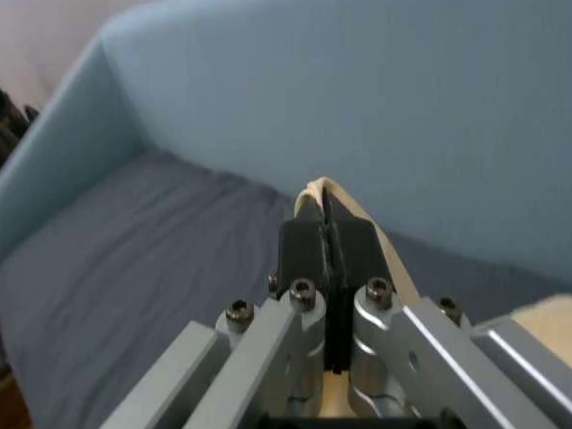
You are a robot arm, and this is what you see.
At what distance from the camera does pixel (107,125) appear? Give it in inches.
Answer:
49.4 inches
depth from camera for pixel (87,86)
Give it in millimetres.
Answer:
1193 millimetres
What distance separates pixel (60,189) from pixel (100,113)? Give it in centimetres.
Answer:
26.8 centimetres
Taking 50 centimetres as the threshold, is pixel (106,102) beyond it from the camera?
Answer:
yes
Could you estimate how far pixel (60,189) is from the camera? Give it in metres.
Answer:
1.205 metres
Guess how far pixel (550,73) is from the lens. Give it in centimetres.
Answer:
35.7 centimetres
